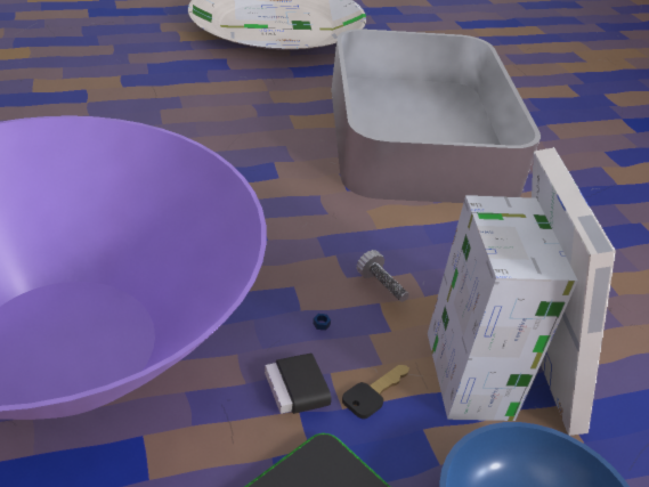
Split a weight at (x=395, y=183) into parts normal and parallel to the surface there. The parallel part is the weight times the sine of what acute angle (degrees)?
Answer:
90
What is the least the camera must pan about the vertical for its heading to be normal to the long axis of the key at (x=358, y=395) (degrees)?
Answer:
44
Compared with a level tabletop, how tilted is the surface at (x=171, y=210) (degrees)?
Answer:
54
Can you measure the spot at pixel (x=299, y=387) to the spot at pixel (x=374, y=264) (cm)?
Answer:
11.9
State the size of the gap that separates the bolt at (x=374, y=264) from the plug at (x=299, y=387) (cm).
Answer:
7.6
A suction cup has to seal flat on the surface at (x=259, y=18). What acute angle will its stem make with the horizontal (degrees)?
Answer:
90
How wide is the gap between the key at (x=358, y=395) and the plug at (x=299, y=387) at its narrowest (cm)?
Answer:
0.8
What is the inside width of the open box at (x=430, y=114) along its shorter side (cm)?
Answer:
14.1
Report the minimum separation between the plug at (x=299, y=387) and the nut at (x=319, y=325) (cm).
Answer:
2.8
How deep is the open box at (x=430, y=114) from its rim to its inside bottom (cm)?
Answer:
4.8
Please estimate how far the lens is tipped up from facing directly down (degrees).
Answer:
51
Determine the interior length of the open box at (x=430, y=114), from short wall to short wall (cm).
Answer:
20.2
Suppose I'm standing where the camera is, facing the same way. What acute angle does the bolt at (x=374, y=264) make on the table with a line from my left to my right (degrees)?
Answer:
56
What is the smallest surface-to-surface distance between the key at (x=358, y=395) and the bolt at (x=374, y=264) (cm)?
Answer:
5.1
